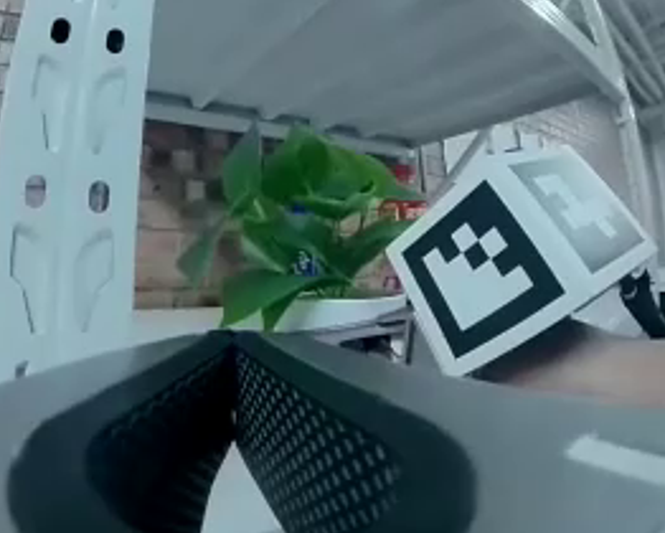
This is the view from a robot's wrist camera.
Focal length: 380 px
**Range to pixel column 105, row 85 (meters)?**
Pixel column 105, row 85 sits 0.107 meters from the camera.

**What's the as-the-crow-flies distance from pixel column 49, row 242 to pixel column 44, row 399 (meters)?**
Taking depth into account, pixel column 49, row 242 and pixel column 44, row 399 are 0.059 meters apart.

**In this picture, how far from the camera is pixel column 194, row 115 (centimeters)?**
The camera sees pixel column 194, row 115 at a depth of 69.0 centimeters.

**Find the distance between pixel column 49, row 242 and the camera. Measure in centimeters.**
Measured from the camera, pixel column 49, row 242 is 10.2 centimeters away.

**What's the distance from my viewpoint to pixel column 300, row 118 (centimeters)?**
The camera sees pixel column 300, row 118 at a depth of 82.9 centimeters.

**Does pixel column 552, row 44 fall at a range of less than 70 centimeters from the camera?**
yes

